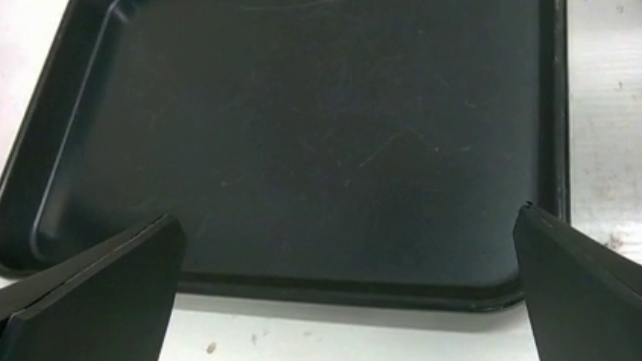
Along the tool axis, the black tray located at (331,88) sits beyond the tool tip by 17 cm.
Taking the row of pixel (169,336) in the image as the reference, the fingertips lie above it.
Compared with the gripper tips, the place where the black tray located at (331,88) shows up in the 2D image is higher.
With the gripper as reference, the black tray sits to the left.
